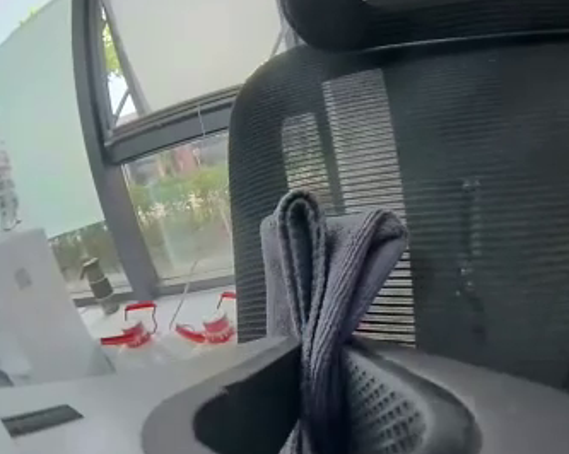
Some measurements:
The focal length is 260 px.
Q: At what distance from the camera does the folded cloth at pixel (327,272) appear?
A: 9.7 centimetres
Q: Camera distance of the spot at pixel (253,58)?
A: 96.4 centimetres
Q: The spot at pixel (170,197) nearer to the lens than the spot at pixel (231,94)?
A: no
